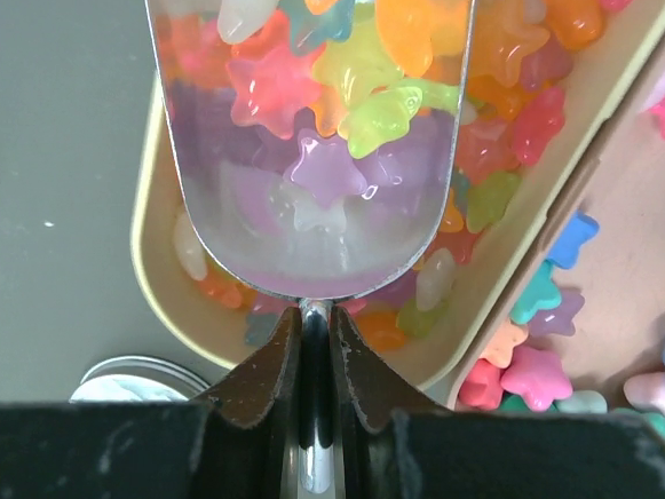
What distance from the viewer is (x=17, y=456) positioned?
31mm

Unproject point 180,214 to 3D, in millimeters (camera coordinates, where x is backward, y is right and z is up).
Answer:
(-139, -47, 11)

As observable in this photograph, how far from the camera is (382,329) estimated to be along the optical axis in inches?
6.25

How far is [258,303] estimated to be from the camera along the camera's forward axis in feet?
0.511

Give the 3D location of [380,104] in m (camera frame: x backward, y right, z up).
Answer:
(-0.095, 0.010, 0.030)

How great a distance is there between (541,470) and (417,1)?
0.279 feet

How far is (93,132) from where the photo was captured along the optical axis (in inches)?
6.45

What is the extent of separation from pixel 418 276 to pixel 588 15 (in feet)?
0.273

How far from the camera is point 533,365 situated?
0.522 feet

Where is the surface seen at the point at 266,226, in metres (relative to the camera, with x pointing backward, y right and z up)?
(-0.106, -0.016, 0.006)

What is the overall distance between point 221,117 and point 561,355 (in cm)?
14.9

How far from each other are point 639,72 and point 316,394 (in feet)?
0.330

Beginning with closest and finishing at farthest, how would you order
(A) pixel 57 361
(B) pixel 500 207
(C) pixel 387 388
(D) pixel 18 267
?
(C) pixel 387 388 < (B) pixel 500 207 < (D) pixel 18 267 < (A) pixel 57 361

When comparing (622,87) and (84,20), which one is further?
(84,20)

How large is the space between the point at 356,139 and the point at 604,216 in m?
0.097

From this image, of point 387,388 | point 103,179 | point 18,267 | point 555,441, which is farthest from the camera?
point 18,267

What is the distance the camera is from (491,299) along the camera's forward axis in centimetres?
12.0

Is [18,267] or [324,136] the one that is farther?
[18,267]

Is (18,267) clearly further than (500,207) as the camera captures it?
Yes

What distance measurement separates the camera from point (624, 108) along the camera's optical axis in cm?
9.7

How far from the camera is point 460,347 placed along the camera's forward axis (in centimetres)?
12.8

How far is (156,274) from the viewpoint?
0.137 meters

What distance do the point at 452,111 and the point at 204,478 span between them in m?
0.087
